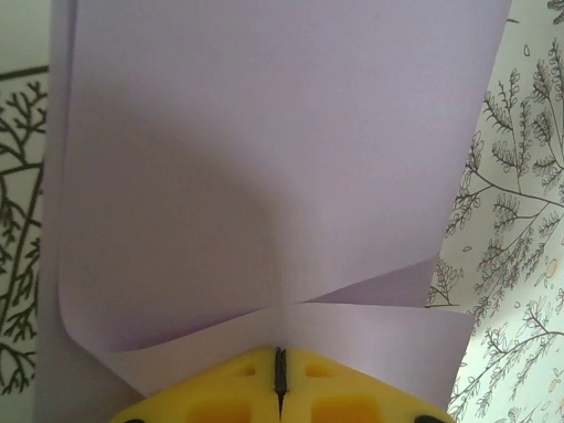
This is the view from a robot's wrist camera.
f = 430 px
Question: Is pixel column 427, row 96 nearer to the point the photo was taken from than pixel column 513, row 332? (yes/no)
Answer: Yes

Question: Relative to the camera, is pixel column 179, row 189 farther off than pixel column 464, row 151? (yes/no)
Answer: No

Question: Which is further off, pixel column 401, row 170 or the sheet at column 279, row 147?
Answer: It's pixel column 401, row 170.

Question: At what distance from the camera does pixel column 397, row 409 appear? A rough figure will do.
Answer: Looks like 7 cm.

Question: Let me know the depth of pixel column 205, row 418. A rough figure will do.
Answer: Depth: 7 cm.

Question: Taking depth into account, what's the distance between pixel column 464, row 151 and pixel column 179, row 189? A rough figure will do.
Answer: About 8 cm, straight-line.

